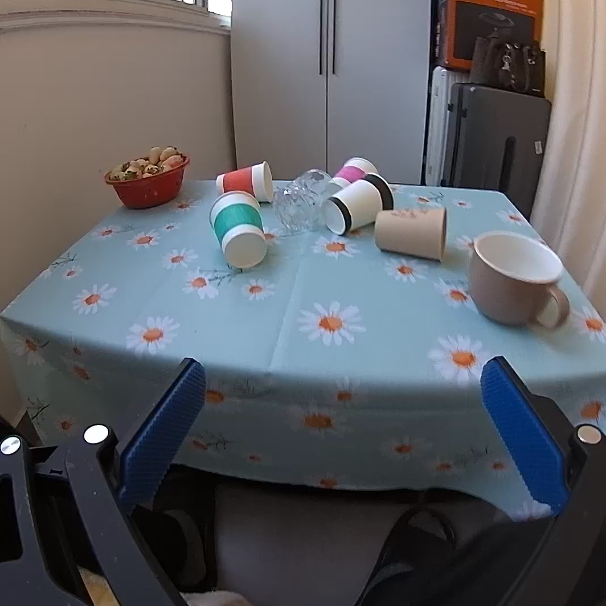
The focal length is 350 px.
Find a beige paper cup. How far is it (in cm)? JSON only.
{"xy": [403, 231], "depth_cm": 43.8}
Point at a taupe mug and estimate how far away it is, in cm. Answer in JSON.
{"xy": [527, 280], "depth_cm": 29.5}
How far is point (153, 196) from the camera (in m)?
0.596
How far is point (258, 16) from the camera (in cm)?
140.5
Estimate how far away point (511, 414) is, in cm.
8.7
